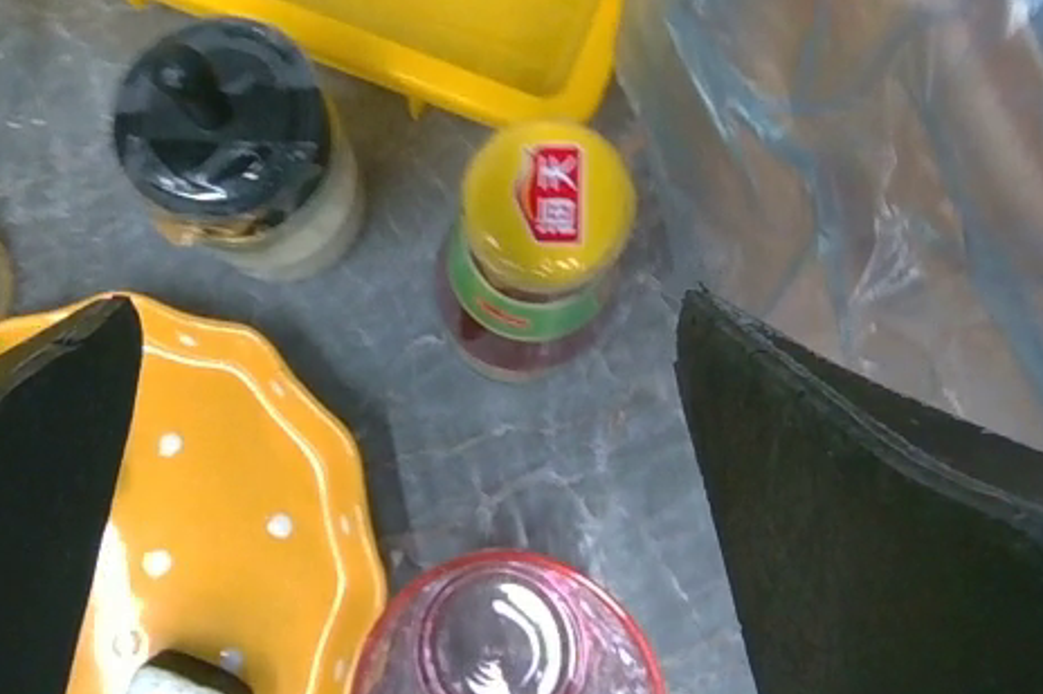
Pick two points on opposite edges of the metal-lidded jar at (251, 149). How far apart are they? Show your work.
Actual size ≈ 5.7 cm
Edges: (147, 199), (332, 111)
Size in the image = √((332 - 147)² + (199 - 111)²) = 205 px
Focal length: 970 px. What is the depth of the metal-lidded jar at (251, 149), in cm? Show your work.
Distance from the camera = focal length × actual size / size in the image = 970 × 5.7 / 205 = 27.0 cm
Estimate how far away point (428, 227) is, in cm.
37.7
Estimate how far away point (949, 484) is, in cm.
7.6
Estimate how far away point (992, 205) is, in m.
0.129
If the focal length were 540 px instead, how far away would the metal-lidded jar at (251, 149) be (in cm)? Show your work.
Distance from the camera = focal length × actual size / size in the image = 540 × 5.7 / 205 = 15.0 cm
